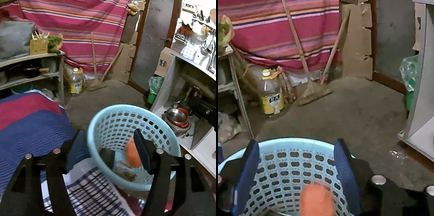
1. Need depth of the bottle at column 272, row 97 from the camera. Give it in metres. Just the number.
1.20
2. The cabinet at column 429, row 82 or the broom at column 312, row 92, which one's closer?
cabinet
3. Camera-to-point at column 283, row 6 range, in metres? Just the number.
1.25
4. Using depth, how far is the point at column 304, row 63 from the bottle at column 272, row 97, in metres? Just the number.
0.41
5. Which of these is closer to the viewer: the point at column 362, row 87 or the point at column 404, row 57?
point at column 404, row 57
6. closest to cam between the point at column 280, row 207 and the point at column 304, row 63?
point at column 280, row 207
7. Judging from the image, how far is the broom at column 312, row 92 from the cabinet at column 429, row 82, in metres? Just the number.
0.92
